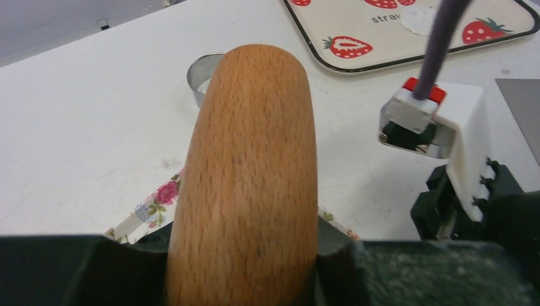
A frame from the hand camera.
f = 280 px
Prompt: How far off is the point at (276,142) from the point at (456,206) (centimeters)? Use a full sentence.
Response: The distance of the point at (456,206) from the point at (276,142) is about 13.6 cm.

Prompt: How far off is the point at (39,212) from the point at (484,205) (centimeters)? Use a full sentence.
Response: The distance of the point at (484,205) from the point at (39,212) is about 36.9 cm.

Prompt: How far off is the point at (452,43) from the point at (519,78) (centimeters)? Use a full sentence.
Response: The distance of the point at (519,78) from the point at (452,43) is about 9.6 cm.

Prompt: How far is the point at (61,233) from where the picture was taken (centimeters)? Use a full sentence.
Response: The range from the camera to the point at (61,233) is 26.3 cm.

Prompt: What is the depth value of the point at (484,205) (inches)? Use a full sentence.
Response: Along the camera's viewing axis, the point at (484,205) is 5.7 in out.

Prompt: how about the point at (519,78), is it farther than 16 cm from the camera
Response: Yes

